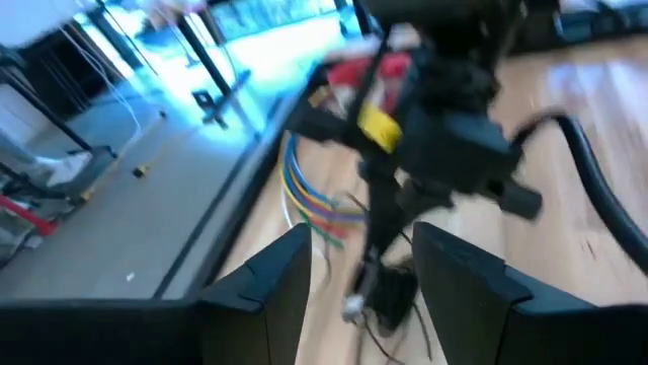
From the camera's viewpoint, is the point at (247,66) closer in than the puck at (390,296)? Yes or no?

No.

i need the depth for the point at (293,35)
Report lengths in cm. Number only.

334

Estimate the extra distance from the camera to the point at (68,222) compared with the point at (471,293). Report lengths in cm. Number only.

229

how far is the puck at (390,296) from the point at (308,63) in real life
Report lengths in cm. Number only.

279

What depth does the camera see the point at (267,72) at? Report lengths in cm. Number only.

295

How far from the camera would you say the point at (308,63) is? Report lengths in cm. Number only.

279

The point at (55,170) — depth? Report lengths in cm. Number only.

273

